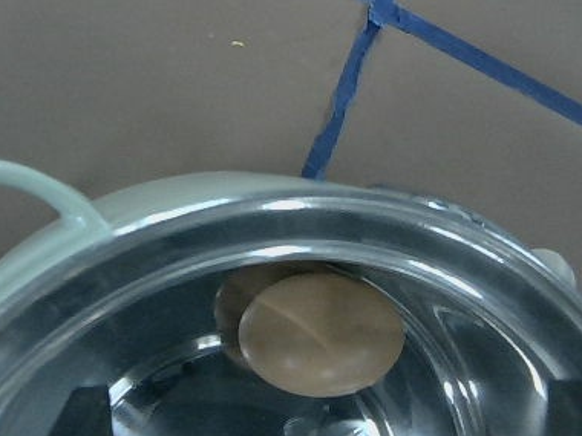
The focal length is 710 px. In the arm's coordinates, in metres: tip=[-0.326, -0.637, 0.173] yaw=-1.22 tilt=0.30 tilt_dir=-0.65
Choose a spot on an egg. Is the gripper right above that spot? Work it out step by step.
Egg: at (320, 335)
Where the gripper would land: (235, 323)
Gap right in the image ≈ 0.029 m
Gap up in the image ≈ -0.004 m
Image right, in the arm's axes = (cos(yaw), sin(yaw)) = (cos(-1.22), sin(-1.22)) = (0.344, -0.939)
Image up, in the arm's axes = (-sin(yaw), cos(yaw)) = (0.939, 0.344)
Move = gap right · image right + gap up · image up = 0.029 · (0.344, -0.939) + (-0.004) · (0.939, 0.344) = (0.006, -0.029) m
Goal = tip + move = (-0.326, -0.637) + (0.006, -0.029) = (-0.320, -0.666) m
Length of the move = √(0.006² + (-0.029)²) = 0.030 m
Lined up (within 0.02 m)? 0.030 ≥ 0.02, so no
